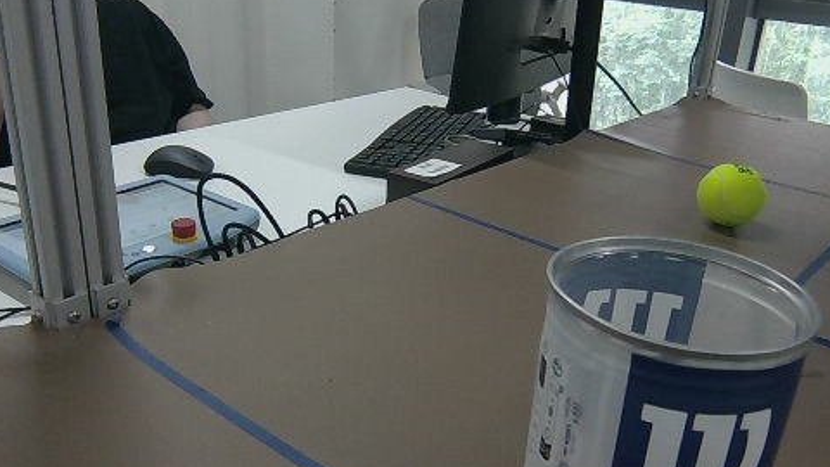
Query: To grasp the ball @ (734, 189), what opening width is needed? Use centimeters.
Result: about 6.7 centimeters
